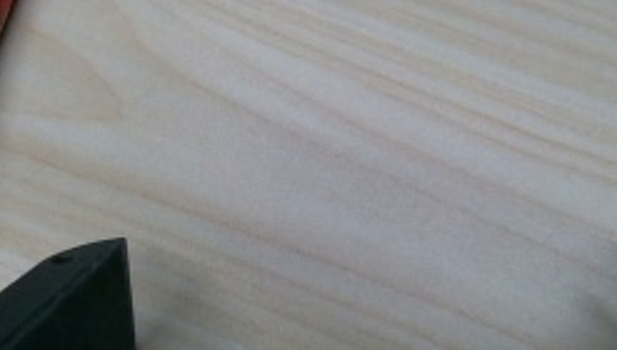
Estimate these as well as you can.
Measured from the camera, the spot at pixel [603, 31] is 13 cm away.
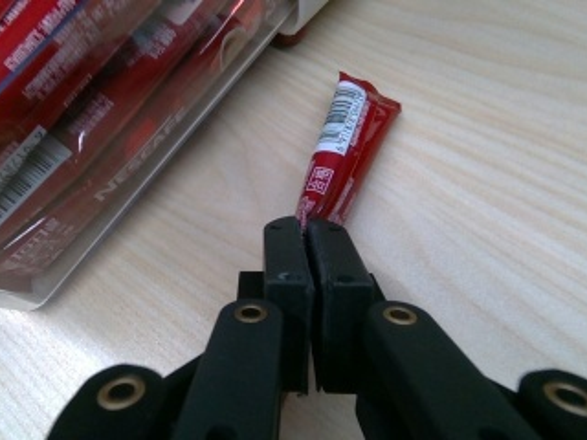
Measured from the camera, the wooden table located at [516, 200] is 14 cm away.
